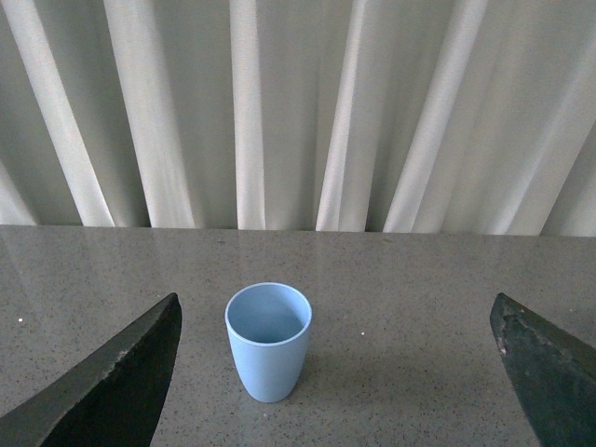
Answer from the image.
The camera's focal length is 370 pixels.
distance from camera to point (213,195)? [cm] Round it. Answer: Point (213,195) is at a depth of 65 cm.
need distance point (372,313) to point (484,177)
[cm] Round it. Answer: The distance of point (372,313) from point (484,177) is about 33 cm.
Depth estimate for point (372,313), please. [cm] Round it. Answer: The estimated depth of point (372,313) from the camera is 49 cm.
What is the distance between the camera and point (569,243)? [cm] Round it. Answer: The distance from the camera to point (569,243) is 64 cm.
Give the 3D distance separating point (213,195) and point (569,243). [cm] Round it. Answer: Taking depth into account, point (213,195) and point (569,243) are 62 cm apart.
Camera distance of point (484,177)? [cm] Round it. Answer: Measured from the camera, point (484,177) is 63 cm away.
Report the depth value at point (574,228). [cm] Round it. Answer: From the viewpoint of this photo, point (574,228) is 66 cm away.
